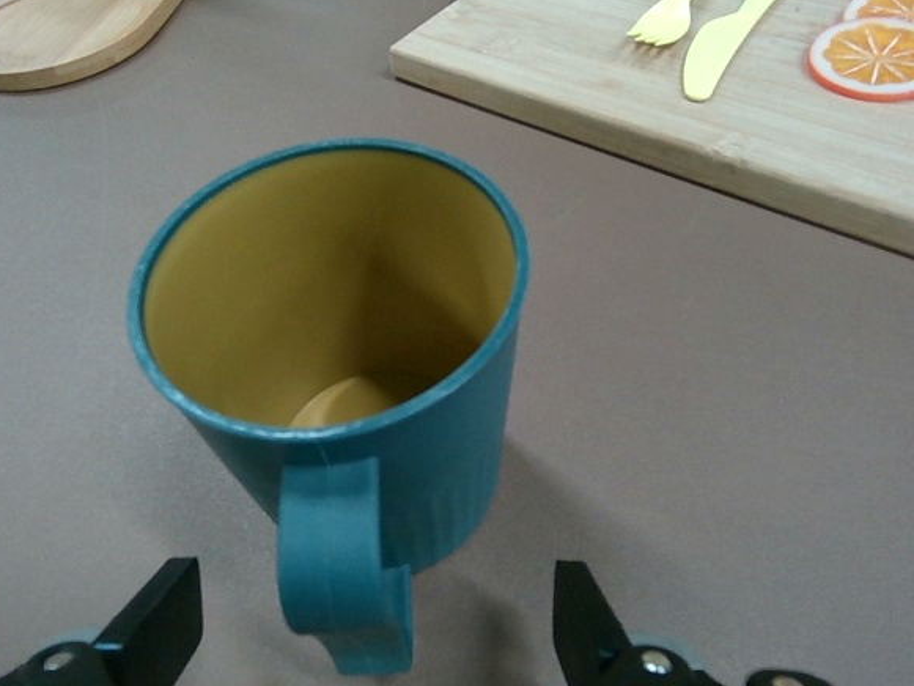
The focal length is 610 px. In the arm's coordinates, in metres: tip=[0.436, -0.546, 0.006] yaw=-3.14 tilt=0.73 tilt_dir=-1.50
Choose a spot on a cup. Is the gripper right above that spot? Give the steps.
Cup: pixel (442, 453)
Where the gripper would land: (377, 596)
Gap right in the image ≈ 0.021 m
Gap up in the image ≈ 0.009 m
Image right, in the arm's axes = (cos(yaw), sin(yaw)) = (cos(-3.14), sin(-3.14)) = (-1.000, -0.002)
Image up, in the arm's axes = (-sin(yaw), cos(yaw)) = (0.002, -1.000)
Move = gap right * image right + gap up * image up = 0.021 * (-1.000, -0.002) + 0.009 * (0.002, -1.000) = (-0.021, -0.009) m
Target = tip + move = (0.436, -0.546) + (-0.021, -0.009) = (0.415, -0.555) m
Length of the move = sqrt((-0.021)^2 + (-0.009)^2) = 0.023 m
Lined up (within 0.02 m)? 0.023 >= 0.02, so no
